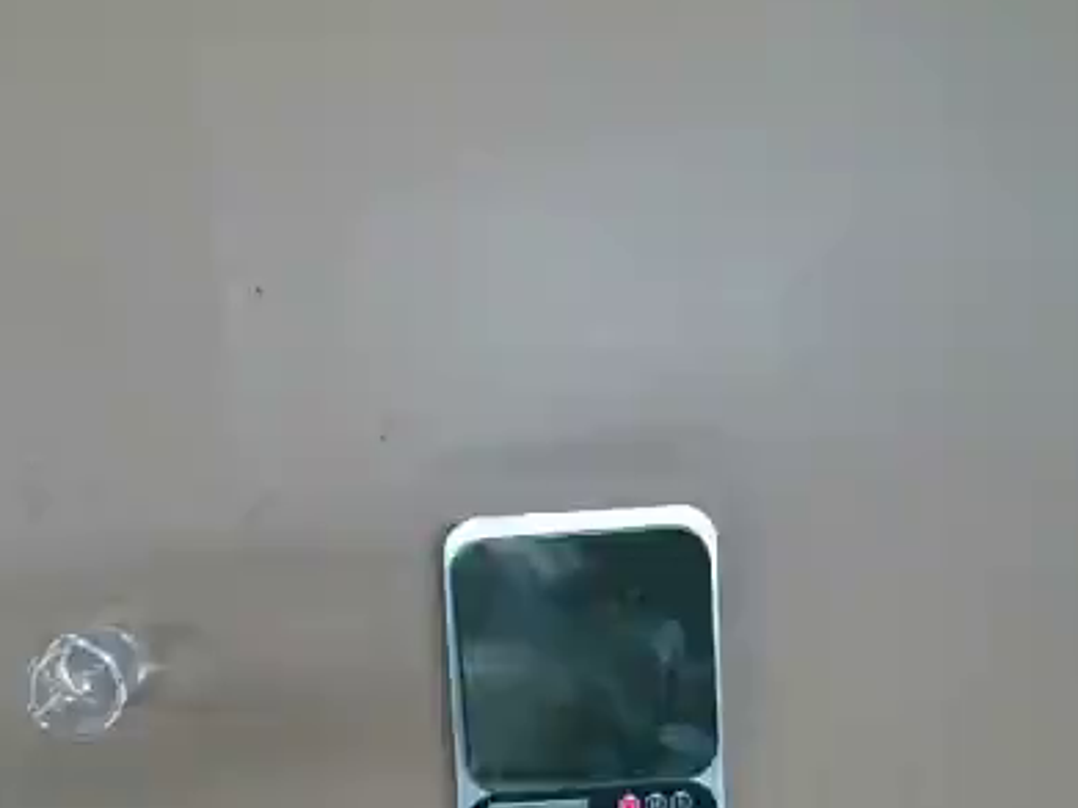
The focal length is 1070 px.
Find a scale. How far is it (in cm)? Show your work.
Location: (583, 682)
Endpoints: (449, 698), (722, 687)
Span in pixels = √((722 - 449)² + (698 - 687)²) = 273 px
Real span ≈ 14.8 cm
Distance from the camera = focal length · real span / span in pixels = 1070 · 14.8 / 273 = 58.0 cm
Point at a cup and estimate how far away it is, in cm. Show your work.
Location: (84, 682)
Endpoints: (39, 726), (133, 633)
Span in pixels = √((133 - 39)² + (726 - 633)²) = 132 px
Real span ≈ 7.4 cm
Distance from the camera = focal length · real span / span in pixels = 1070 · 7.4 / 132 = 60.0 cm
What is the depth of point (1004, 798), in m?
0.612
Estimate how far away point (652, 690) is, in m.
0.579
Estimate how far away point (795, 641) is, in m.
0.597
